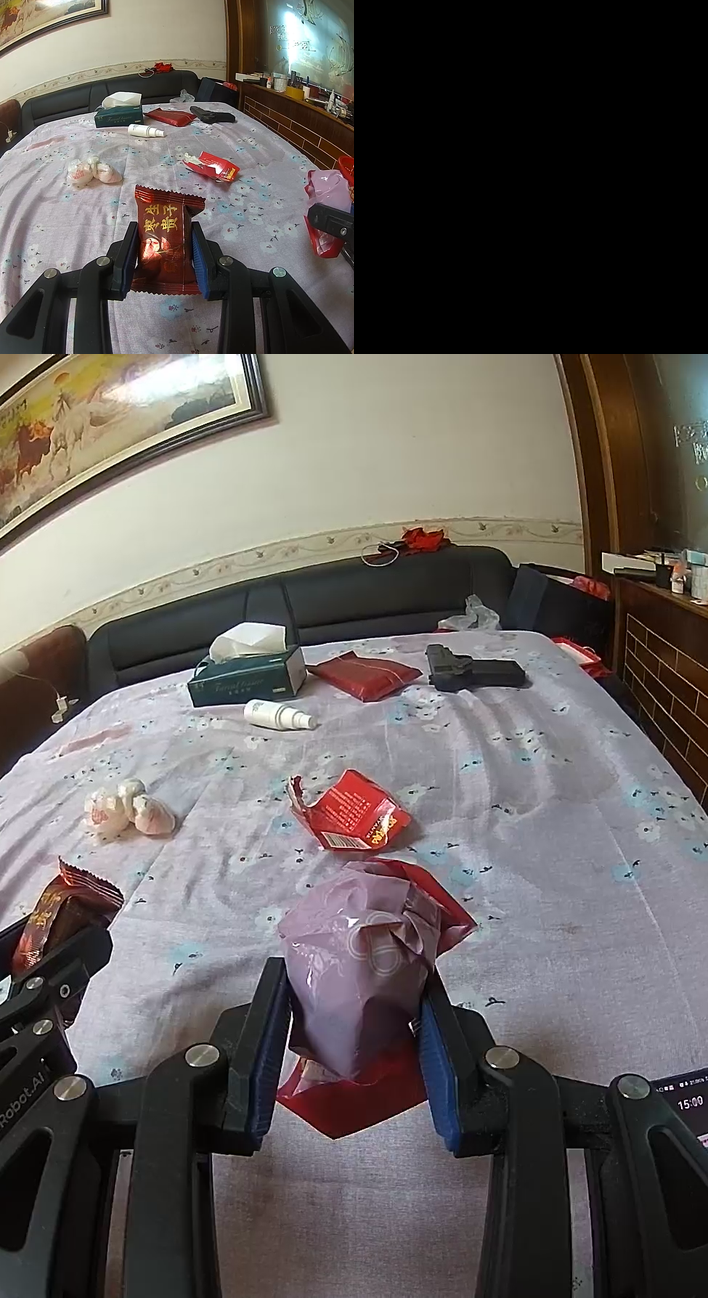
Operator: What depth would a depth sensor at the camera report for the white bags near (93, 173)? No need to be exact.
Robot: roughly 28 centimetres
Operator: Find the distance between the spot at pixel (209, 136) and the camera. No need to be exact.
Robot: roughly 43 centimetres
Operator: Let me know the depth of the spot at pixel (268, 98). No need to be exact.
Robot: roughly 90 centimetres
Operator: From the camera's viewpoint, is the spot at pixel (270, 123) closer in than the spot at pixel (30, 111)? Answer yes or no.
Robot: yes
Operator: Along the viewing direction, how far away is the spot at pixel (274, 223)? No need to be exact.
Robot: roughly 21 centimetres
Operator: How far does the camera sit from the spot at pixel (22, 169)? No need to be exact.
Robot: roughly 32 centimetres
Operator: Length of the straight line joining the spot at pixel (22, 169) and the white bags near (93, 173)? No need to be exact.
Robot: roughly 24 centimetres
